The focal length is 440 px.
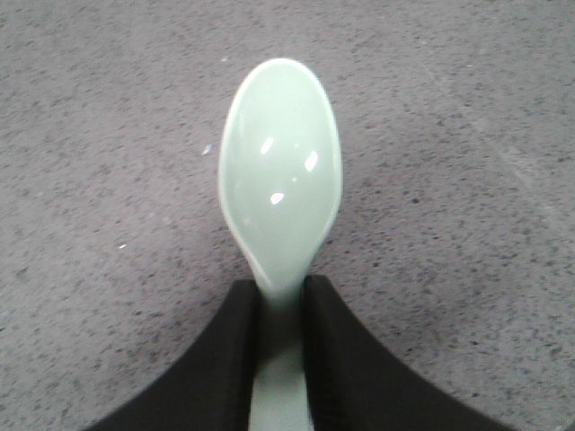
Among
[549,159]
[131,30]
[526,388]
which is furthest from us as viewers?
[131,30]

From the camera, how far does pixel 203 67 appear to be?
31.0 centimetres

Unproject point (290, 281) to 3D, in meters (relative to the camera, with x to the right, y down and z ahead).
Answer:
(0.003, 0.021, 0.112)

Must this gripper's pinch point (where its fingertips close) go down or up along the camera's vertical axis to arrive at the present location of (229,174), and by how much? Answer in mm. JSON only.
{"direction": "up", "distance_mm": 36}

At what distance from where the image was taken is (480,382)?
238mm

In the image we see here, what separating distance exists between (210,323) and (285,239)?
0.103 ft

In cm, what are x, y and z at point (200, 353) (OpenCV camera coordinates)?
(-1.4, 2.8, 8.1)

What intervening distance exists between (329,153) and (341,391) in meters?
0.060

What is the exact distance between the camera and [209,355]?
8.0 centimetres

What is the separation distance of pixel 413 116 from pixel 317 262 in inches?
4.61

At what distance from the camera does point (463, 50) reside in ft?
1.014

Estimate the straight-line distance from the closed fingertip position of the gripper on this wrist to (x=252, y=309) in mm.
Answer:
23

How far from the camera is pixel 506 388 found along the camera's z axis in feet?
0.776

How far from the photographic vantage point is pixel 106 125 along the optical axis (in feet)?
0.973

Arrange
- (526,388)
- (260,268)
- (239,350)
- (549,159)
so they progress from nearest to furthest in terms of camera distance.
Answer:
(239,350) → (260,268) → (526,388) → (549,159)

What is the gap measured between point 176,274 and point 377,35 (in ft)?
0.698

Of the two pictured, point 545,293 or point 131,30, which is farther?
point 131,30

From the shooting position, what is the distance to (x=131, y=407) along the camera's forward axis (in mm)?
65

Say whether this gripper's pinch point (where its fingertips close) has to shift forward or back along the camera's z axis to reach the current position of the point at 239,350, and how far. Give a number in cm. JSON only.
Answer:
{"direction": "back", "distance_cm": 3.8}

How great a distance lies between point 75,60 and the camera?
1.033 ft

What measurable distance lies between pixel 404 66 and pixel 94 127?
0.697 feet

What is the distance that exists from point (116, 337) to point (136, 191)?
87 mm

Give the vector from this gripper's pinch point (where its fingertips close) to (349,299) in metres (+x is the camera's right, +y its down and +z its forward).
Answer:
(0.041, 0.028, 0.134)

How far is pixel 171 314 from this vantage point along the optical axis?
255 millimetres

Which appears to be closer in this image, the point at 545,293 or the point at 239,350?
the point at 239,350

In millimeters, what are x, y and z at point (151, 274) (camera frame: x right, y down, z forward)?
(-74, 45, 263)

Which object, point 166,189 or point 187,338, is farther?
point 166,189
